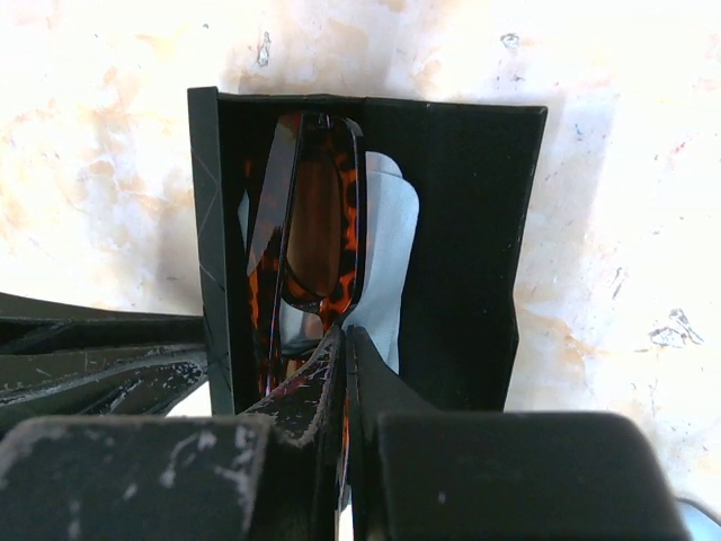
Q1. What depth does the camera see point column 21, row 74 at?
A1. about 0.190 m

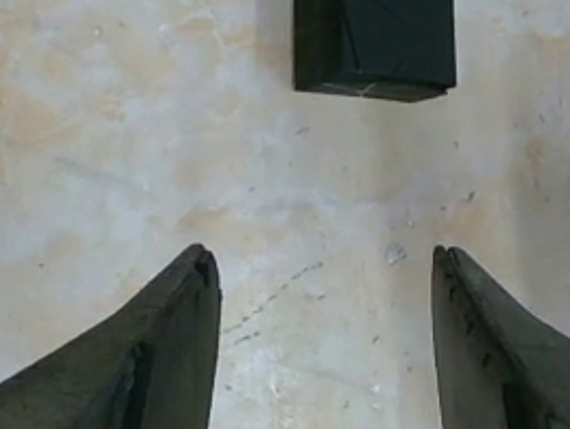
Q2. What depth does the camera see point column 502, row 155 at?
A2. about 0.356 m

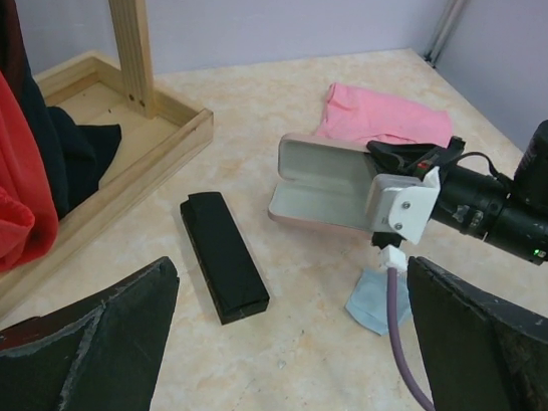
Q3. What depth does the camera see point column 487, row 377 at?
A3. about 0.085 m

